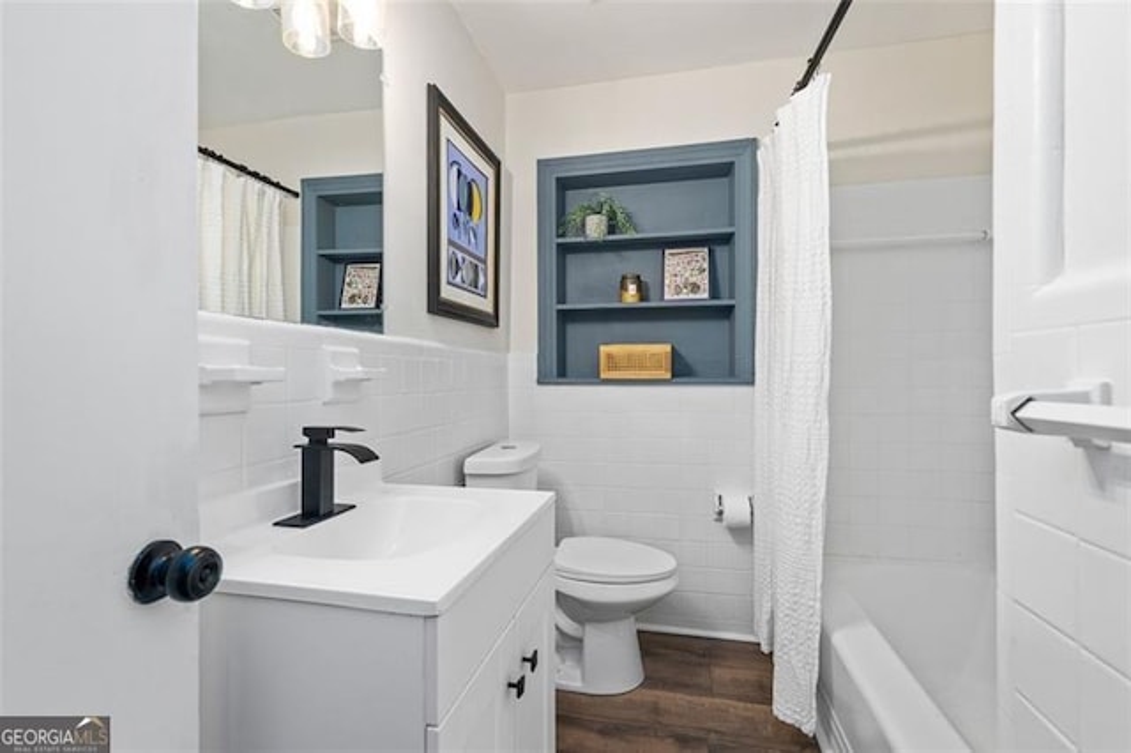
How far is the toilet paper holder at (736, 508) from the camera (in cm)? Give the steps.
Endpoints: (714, 510), (753, 510)
Physical size ~ 16.0 cm
Size in the image = 753 - 714 = 39 px
Focal length ~ 520 px
Depth = focal length * physical size / size in the image = 520 * 16.0 / 39 = 213.3 cm
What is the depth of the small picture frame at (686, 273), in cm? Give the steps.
Endpoints: (686, 247), (686, 300)
Physical size ~ 23.6 cm
Size in the image = 300 - 247 = 53 px
Depth = focal length * physical size / size in the image = 520 * 23.6 / 53 = 231.5 cm
